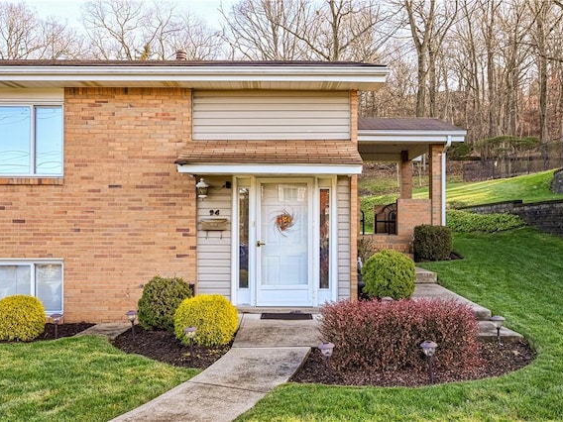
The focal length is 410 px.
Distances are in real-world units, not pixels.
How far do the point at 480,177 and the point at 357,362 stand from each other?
23587mm

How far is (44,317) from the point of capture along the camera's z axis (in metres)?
5.80

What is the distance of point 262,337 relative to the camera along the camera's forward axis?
537cm

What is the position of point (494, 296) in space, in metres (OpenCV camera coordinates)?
(3.65, 1.47, 7.12)

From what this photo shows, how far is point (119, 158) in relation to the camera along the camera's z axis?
6.57 metres

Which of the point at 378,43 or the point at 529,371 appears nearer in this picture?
the point at 529,371

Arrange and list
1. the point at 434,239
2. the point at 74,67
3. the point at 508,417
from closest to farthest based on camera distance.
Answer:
1. the point at 508,417
2. the point at 74,67
3. the point at 434,239

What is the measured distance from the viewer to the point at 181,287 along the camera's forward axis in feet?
19.2

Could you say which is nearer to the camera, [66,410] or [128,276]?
[66,410]

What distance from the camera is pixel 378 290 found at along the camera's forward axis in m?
6.43

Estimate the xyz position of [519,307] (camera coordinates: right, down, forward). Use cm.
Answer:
(374, 151, 650)

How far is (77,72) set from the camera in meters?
6.13

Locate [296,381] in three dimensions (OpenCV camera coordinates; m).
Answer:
(0.15, 1.69, 4.11)

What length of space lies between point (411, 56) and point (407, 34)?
2.14 m

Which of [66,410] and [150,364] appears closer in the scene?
[66,410]

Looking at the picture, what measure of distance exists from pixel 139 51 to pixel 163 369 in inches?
963

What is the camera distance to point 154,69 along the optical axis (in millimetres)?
6102

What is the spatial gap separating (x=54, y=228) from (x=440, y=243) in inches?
322

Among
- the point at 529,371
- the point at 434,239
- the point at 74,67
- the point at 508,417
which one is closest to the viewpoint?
the point at 508,417

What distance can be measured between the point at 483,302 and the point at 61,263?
6.78 metres

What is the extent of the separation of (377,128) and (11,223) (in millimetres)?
7672

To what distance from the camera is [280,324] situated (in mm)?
5934

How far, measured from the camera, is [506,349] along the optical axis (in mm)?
4957
